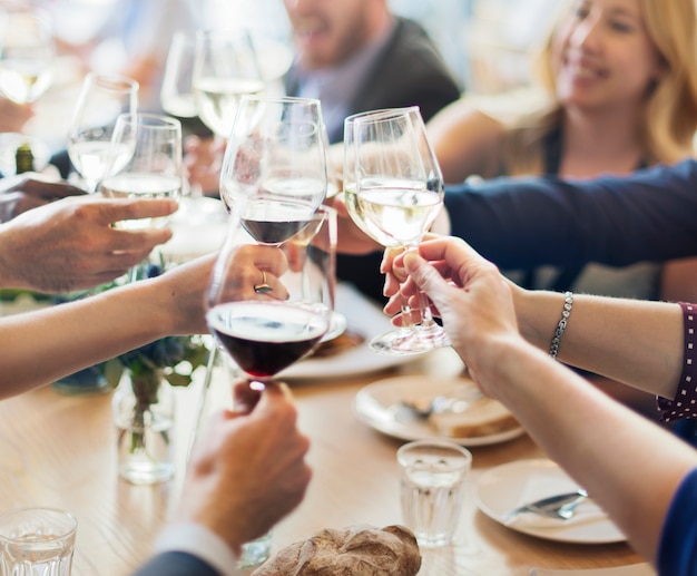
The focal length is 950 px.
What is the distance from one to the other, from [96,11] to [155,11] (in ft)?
6.01

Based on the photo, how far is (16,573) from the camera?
917 millimetres

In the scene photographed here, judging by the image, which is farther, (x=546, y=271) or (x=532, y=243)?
(x=546, y=271)

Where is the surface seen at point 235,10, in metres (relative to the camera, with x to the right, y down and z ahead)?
(-0.72, -1.77, 6.02)

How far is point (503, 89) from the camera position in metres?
4.97

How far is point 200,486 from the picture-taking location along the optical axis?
695 mm

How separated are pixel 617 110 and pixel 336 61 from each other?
1026 millimetres

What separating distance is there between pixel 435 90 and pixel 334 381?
148 centimetres

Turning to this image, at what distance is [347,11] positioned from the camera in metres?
3.00

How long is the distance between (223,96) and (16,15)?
0.75 meters

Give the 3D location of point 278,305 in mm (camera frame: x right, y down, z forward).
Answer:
(-56, 14, 763)

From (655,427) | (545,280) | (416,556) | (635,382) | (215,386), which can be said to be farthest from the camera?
(545,280)

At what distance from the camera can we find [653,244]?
192 centimetres

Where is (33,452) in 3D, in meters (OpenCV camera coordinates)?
(-0.42, 0.22, 1.25)

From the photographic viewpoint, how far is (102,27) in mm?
5453

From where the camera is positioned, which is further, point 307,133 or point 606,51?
point 606,51

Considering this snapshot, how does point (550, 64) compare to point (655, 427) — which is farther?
point (550, 64)

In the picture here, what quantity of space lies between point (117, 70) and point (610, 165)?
2.95 m

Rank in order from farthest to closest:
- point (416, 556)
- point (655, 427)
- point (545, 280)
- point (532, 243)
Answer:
point (545, 280) > point (532, 243) > point (416, 556) > point (655, 427)

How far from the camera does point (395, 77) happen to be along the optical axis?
2.80m

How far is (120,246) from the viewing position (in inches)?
48.6

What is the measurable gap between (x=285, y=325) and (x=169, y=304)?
33 cm

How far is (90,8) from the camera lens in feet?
18.8
